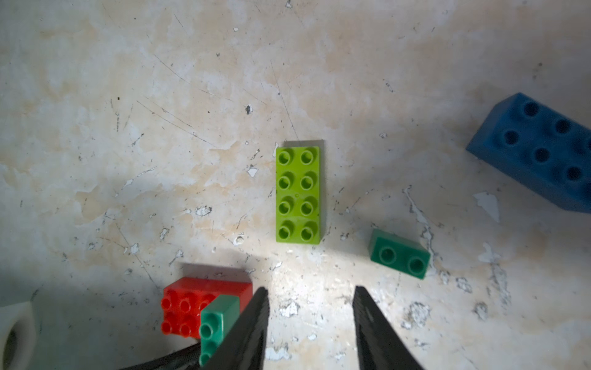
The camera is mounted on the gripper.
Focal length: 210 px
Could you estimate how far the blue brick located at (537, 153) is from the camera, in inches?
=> roughly 4.3 inches
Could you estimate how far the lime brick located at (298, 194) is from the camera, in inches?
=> roughly 5.6 inches
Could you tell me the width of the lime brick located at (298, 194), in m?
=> roughly 0.031 meters
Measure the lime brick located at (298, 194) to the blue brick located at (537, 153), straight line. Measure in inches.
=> roughly 5.3 inches
